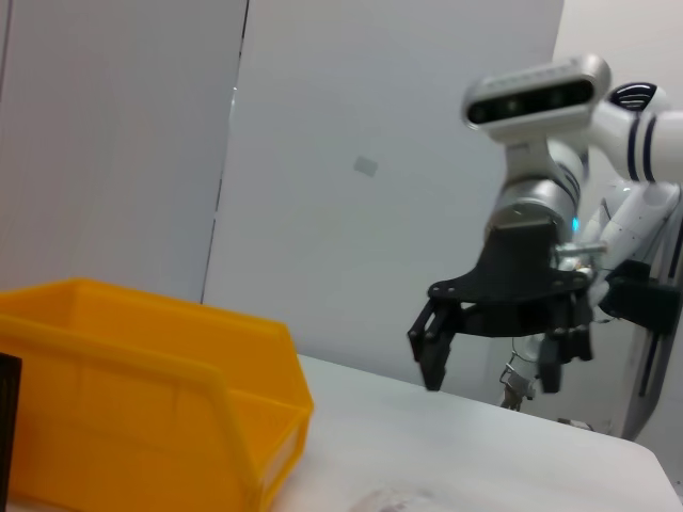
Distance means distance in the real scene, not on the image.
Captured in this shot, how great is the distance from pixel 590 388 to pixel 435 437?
6.520 feet

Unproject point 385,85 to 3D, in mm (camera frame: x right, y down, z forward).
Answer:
(66, -223, 838)

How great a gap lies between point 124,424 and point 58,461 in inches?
2.18

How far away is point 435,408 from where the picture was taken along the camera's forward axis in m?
0.75

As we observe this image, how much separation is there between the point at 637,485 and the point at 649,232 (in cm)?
142.7

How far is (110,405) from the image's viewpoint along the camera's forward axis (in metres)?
0.40

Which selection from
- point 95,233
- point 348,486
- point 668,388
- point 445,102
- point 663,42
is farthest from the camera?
point 663,42

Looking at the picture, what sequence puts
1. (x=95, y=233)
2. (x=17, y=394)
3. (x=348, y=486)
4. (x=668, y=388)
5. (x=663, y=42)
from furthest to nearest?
(x=663, y=42) → (x=668, y=388) → (x=95, y=233) → (x=348, y=486) → (x=17, y=394)

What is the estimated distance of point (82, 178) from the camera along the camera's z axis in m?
0.62

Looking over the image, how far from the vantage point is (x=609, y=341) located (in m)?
2.41

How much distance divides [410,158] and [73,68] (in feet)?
1.38

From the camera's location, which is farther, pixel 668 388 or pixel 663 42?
pixel 663 42

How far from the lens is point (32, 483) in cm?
42.1

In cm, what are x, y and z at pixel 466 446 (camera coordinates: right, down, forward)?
(13.2, 18.7, 65.1)

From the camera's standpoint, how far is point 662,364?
1841mm

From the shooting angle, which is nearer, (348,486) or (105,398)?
(105,398)

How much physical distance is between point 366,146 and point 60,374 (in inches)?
21.23

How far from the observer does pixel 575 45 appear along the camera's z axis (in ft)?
7.31

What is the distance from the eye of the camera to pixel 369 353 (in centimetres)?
87.1

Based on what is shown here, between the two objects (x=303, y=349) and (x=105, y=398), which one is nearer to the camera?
(x=105, y=398)

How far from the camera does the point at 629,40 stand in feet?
7.20

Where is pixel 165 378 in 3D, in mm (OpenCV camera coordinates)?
(-100, 70, 386)

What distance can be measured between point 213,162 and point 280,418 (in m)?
0.46
